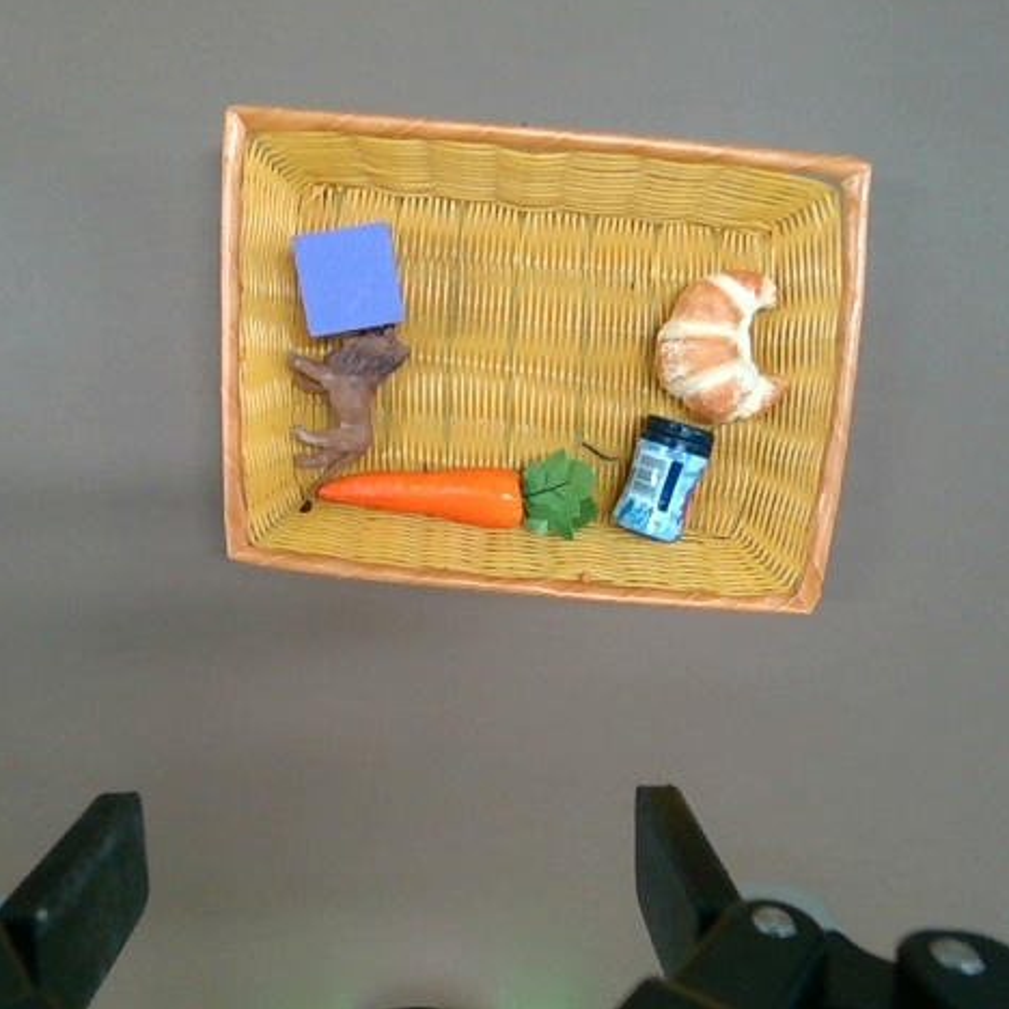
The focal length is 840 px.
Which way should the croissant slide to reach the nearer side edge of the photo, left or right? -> right
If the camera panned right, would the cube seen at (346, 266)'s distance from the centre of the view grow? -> yes
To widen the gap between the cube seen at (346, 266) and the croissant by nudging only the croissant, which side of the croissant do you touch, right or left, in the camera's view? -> left
